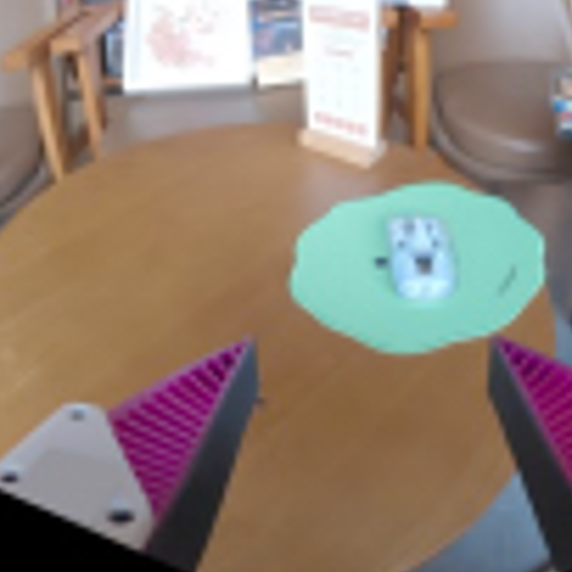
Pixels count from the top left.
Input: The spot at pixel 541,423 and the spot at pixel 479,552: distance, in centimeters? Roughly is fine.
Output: Somewhere around 80 cm.
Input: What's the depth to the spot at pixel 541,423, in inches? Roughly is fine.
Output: About 4 in from the camera.
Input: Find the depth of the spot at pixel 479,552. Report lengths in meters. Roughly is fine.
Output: It's about 0.71 m away.
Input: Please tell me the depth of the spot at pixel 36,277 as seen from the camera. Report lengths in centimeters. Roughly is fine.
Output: Looks like 48 cm.
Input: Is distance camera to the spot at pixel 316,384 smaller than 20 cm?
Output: No
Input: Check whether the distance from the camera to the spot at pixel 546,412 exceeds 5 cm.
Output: Yes
